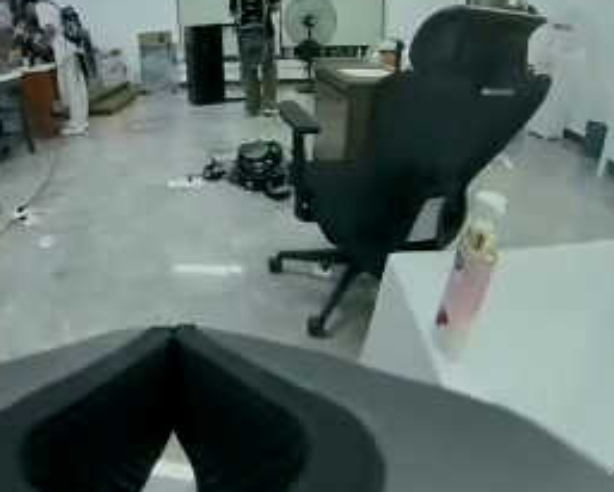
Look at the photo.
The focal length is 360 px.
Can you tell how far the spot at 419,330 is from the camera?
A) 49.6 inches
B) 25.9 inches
B
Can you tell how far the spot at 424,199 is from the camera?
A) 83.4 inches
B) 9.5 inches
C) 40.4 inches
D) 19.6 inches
C
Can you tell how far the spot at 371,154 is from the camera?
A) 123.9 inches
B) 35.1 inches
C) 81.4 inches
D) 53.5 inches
B
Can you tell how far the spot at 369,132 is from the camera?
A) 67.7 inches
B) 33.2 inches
B
